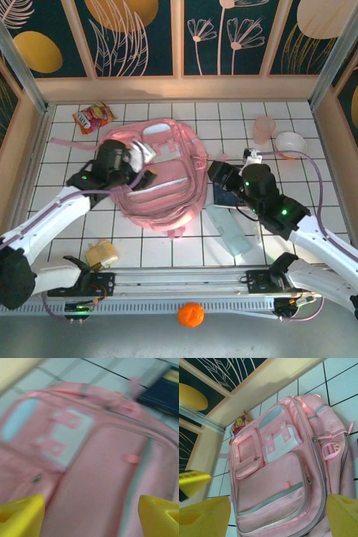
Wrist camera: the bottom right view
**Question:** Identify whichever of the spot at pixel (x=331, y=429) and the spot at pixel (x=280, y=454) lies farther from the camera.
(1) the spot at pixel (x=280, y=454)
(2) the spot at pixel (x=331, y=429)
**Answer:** 1

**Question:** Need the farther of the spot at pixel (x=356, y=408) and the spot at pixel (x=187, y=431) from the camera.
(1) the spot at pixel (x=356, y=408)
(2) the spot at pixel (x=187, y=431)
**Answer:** 2

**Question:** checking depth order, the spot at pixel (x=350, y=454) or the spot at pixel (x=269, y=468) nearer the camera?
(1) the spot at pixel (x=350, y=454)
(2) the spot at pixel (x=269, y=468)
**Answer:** 1

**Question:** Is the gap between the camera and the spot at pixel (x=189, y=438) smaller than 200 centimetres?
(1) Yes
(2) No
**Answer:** 1

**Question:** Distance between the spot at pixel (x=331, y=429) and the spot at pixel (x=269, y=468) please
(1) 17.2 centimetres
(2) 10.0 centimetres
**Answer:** 1

